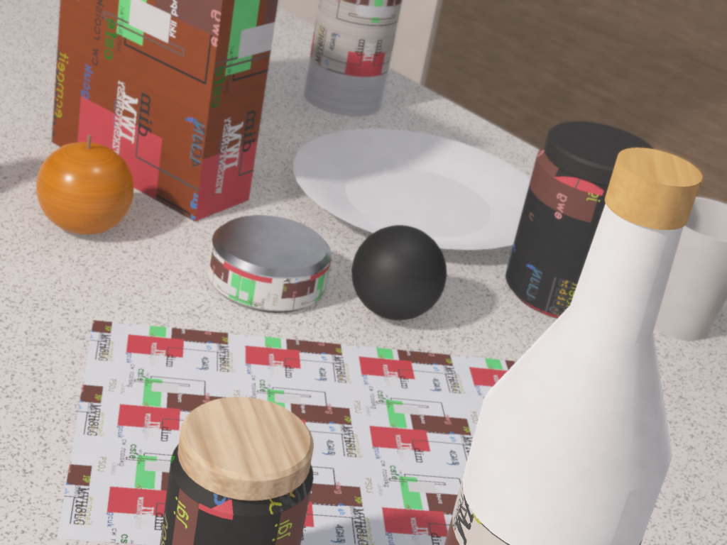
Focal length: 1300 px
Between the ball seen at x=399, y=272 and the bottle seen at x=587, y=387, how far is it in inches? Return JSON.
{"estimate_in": 16}
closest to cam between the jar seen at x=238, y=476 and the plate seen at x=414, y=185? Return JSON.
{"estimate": "jar"}
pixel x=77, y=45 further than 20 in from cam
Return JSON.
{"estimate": true}
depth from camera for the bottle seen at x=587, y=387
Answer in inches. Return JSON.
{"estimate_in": 19}
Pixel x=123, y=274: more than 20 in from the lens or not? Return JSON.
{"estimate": true}
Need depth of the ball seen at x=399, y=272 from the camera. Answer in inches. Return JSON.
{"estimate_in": 34}
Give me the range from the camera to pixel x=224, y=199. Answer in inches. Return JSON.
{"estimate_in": 40}
